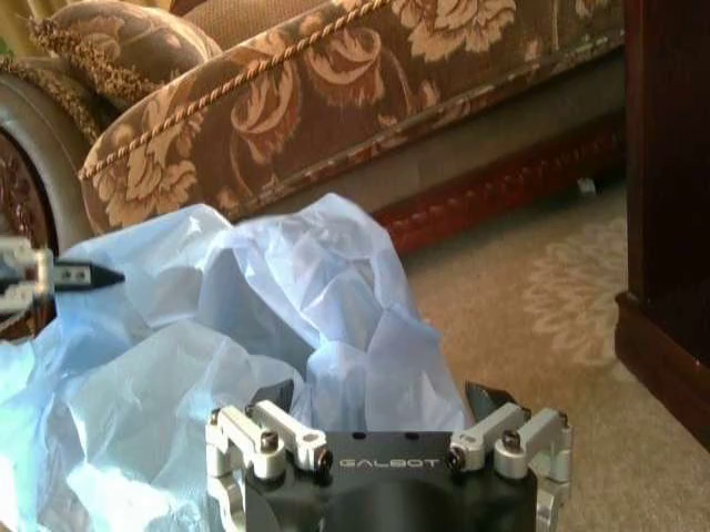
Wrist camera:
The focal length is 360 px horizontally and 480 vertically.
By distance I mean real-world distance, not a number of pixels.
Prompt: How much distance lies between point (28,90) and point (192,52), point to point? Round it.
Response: Approx. 33 cm

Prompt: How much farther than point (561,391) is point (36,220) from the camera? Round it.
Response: Approx. 25 cm

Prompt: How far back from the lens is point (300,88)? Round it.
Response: Approx. 63 cm

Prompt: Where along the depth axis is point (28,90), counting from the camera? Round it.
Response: Approx. 70 cm

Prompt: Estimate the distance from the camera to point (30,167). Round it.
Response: Approx. 71 cm

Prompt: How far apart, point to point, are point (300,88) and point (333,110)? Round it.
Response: Approx. 7 cm

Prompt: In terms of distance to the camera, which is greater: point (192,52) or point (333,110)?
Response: Point (192,52)

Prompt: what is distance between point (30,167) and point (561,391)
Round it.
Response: Approx. 99 cm

